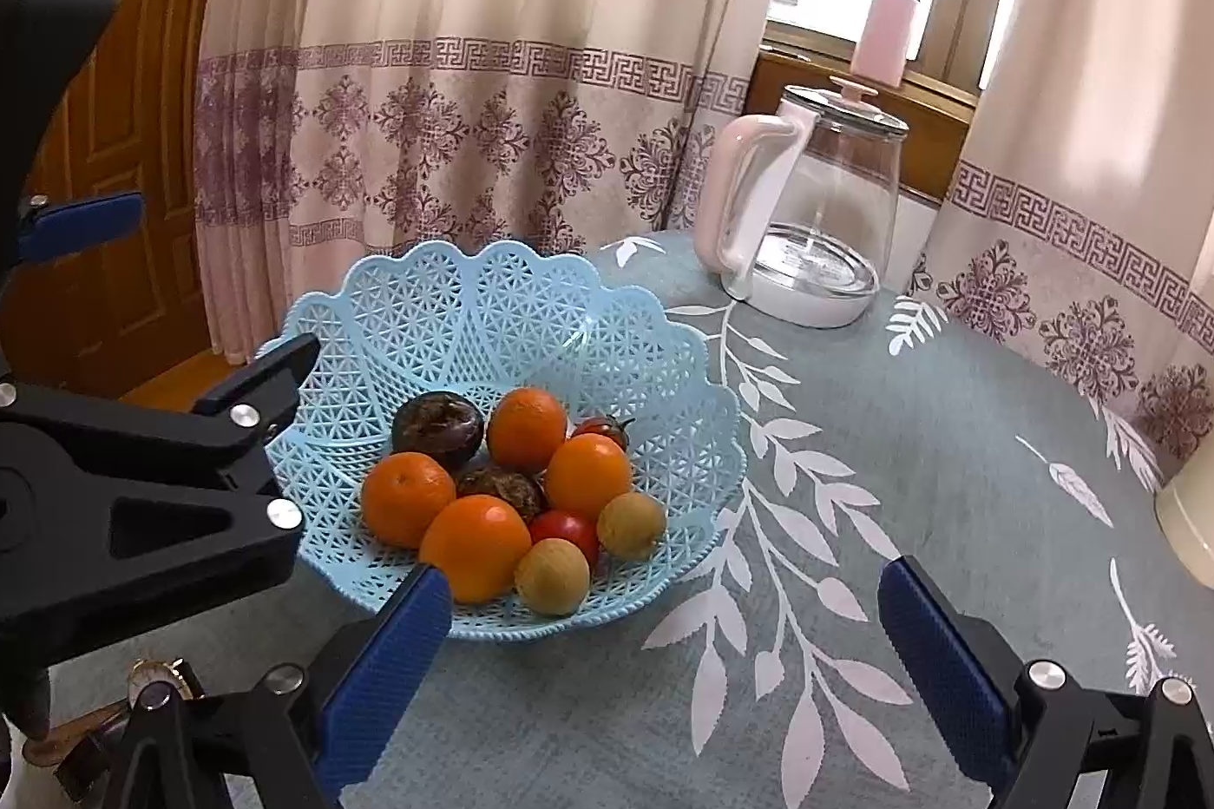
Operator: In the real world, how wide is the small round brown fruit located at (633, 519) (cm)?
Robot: 2.5 cm
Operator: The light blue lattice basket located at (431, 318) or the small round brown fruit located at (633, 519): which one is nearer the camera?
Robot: the small round brown fruit
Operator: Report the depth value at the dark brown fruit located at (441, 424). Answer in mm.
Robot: 221 mm
